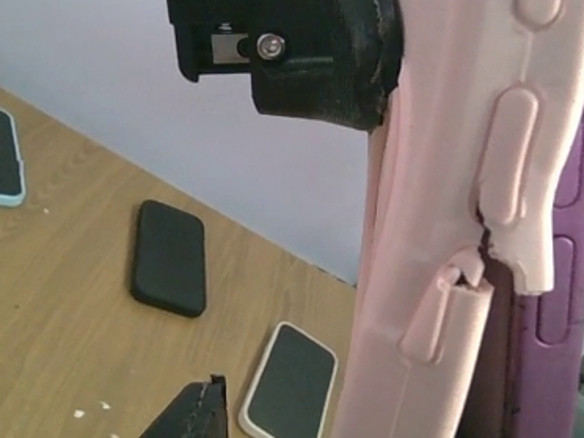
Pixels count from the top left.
Find the distance between the point at 297,248 and the camera. [inches] Number only.
33.1

If I'm looking through this camera, how far away is the point at 327,363 in inches? Number only.
25.1

Estimate depth: the point at 489,369. [inches] Number only.
2.6

Camera distance of the point at 55,419 in inches? Number only.
17.5

